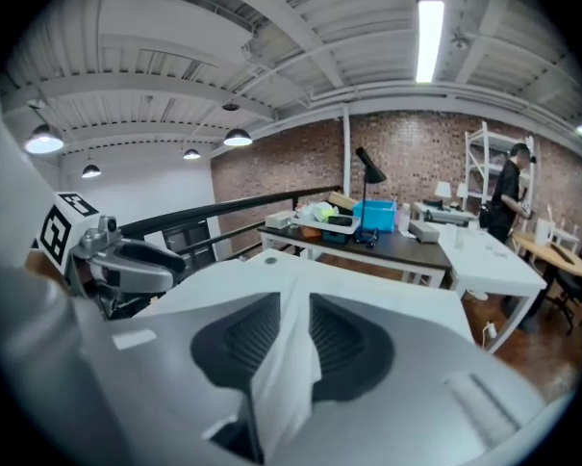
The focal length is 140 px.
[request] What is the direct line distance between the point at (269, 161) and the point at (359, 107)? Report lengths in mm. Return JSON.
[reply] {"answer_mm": 2496}
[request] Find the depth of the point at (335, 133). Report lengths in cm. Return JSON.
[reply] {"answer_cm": 243.7}
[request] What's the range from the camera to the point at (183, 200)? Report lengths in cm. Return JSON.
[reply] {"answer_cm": 484.3}
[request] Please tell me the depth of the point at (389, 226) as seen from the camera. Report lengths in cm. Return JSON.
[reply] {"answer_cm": 86.2}
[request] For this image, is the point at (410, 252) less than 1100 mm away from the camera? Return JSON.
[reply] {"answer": true}
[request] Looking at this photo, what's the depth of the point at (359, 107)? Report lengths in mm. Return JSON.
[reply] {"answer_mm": 1968}
